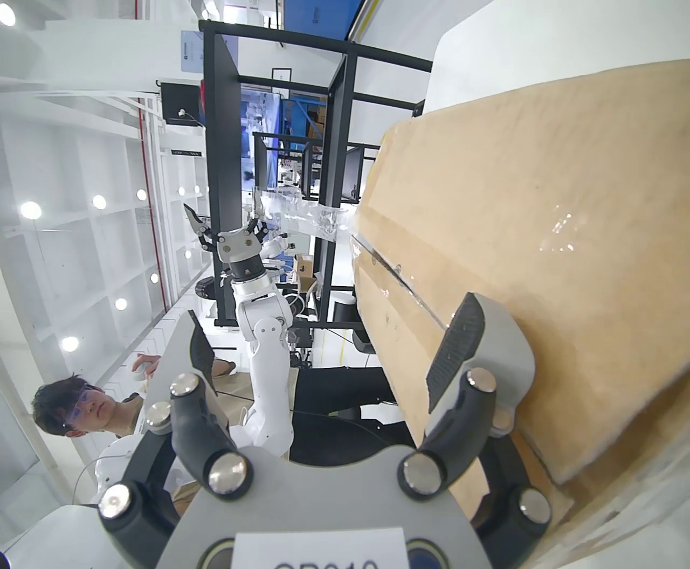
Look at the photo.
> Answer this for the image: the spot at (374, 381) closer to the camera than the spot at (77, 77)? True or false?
True
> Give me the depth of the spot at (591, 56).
8.3 inches
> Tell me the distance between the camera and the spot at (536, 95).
4.3 inches
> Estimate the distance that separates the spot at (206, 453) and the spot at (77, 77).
192.4 inches
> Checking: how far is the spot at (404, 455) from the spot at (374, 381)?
37.7 inches
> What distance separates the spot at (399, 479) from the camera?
2.3 inches
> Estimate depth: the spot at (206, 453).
2.4 inches
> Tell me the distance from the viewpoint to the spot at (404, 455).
2.4 inches
